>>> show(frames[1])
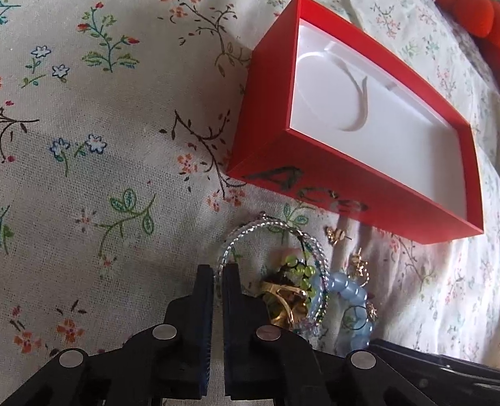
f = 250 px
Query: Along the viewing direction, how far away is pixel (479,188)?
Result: 17.8 cm
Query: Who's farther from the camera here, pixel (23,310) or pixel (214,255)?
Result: Pixel (214,255)
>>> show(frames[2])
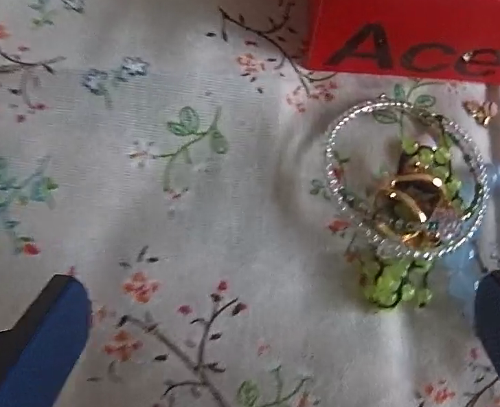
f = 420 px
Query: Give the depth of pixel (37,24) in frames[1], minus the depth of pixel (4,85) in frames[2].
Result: -6.7 cm
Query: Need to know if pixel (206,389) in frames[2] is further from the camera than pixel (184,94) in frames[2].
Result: No
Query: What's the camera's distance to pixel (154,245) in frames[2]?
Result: 16.4 cm
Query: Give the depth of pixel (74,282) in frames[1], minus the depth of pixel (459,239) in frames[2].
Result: -6.5 cm
